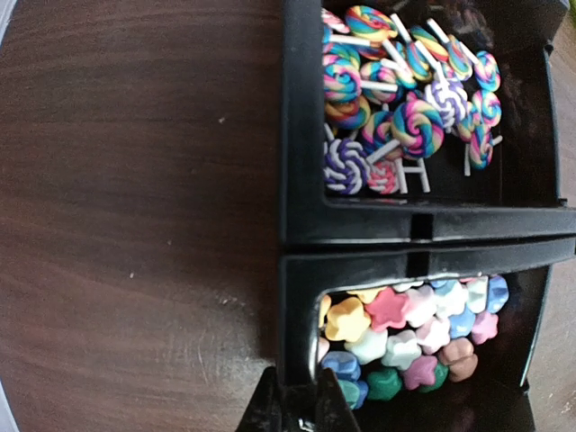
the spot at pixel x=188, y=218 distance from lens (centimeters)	13.4
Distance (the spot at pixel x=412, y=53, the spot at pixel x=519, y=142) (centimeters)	8.6
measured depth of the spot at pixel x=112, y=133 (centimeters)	12.2
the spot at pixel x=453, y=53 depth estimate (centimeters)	13.0
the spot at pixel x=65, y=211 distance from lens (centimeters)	12.1
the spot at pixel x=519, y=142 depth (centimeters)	14.3
